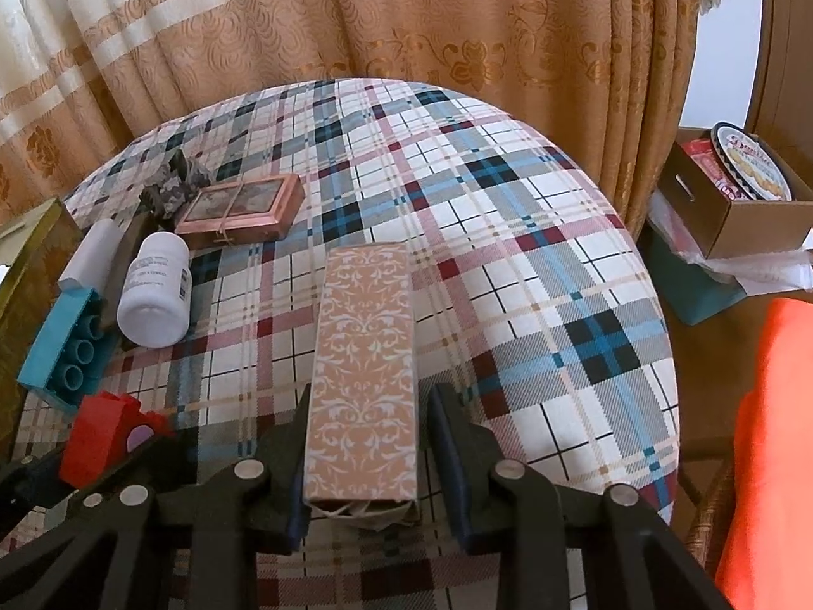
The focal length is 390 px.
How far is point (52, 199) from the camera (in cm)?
24.1
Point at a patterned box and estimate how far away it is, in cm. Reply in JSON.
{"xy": [361, 422], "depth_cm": 8.2}
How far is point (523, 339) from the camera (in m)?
0.126
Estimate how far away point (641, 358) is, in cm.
10.9
